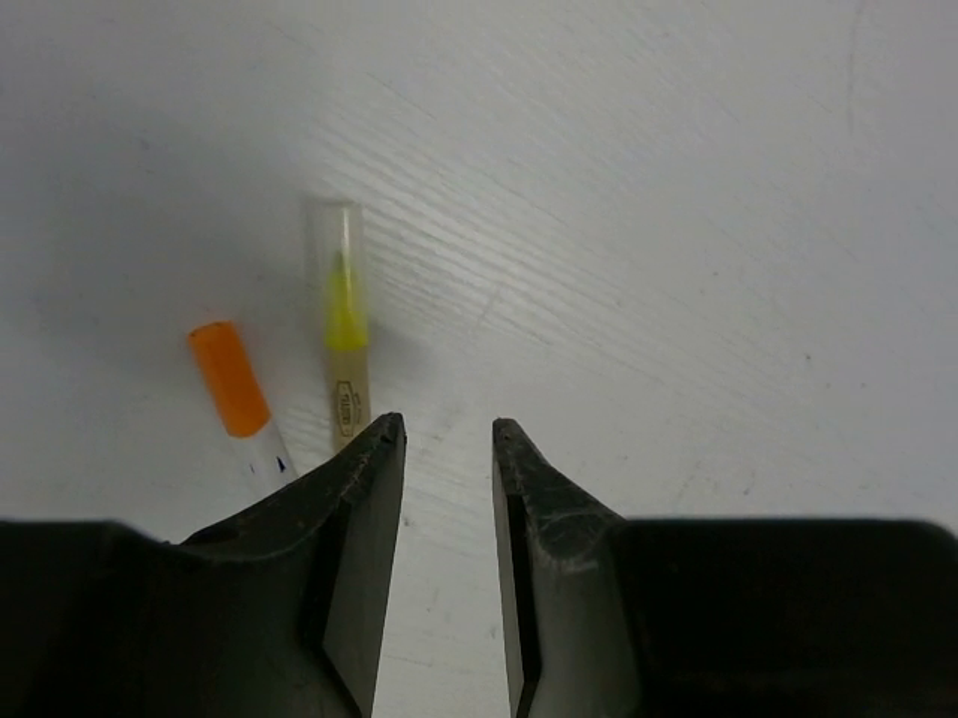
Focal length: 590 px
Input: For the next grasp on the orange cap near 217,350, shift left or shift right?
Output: left
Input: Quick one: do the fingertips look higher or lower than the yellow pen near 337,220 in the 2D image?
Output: lower
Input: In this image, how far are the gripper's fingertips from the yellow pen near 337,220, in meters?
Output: 0.064
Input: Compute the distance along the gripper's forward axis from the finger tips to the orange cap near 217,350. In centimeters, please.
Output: 1.9
